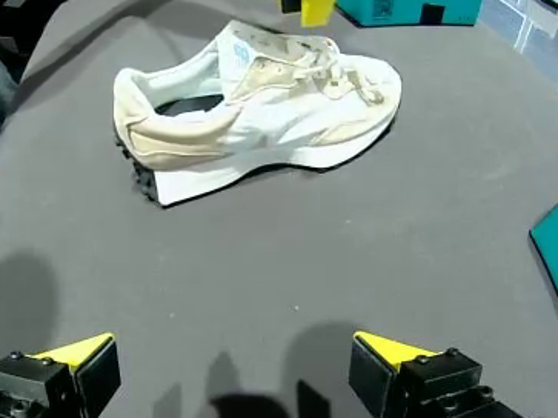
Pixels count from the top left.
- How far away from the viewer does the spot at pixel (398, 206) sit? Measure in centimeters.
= 29.1
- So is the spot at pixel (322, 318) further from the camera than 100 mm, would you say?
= yes
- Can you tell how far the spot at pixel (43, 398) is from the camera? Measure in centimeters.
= 5.3
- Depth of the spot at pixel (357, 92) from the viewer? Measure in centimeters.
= 28.7
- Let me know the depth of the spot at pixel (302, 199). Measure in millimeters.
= 296
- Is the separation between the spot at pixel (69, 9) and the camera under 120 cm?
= yes
